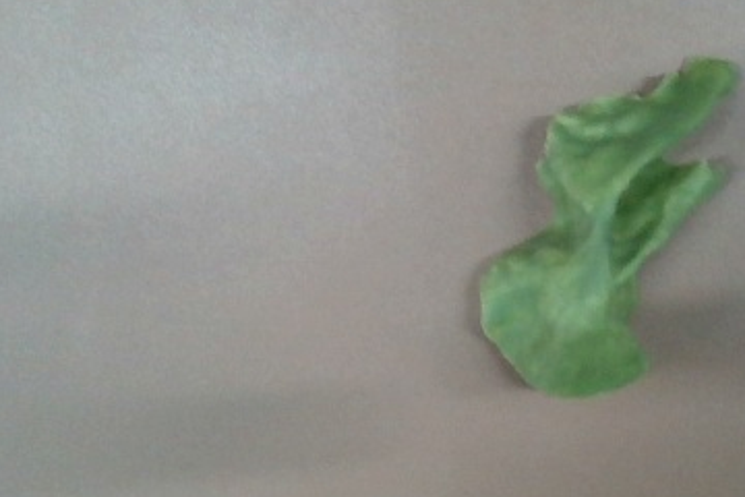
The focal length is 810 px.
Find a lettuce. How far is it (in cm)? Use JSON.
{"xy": [605, 232], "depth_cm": 26.5}
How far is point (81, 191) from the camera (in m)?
0.315
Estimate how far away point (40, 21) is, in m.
0.301
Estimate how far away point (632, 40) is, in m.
0.285
